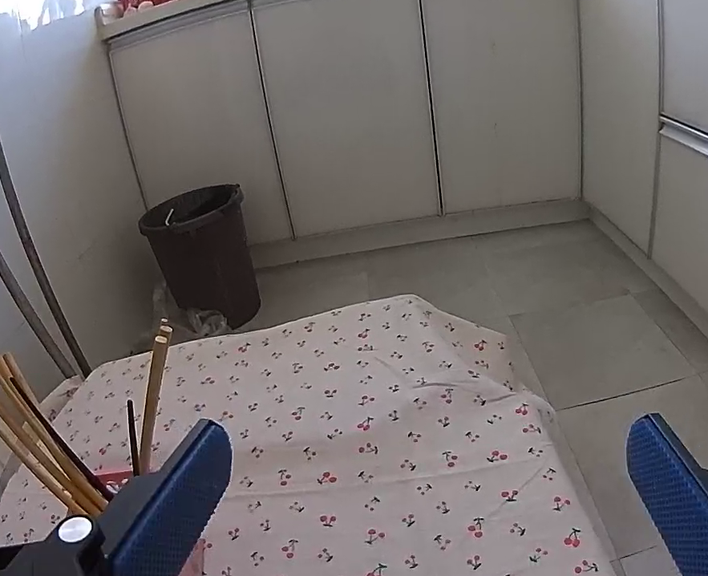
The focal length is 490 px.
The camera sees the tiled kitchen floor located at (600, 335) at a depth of 35 inches.
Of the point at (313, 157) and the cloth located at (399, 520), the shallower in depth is the cloth located at (399, 520).
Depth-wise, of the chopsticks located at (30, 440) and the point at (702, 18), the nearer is the chopsticks located at (30, 440).
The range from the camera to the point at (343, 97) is 45 inches.
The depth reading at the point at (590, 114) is 43 inches.
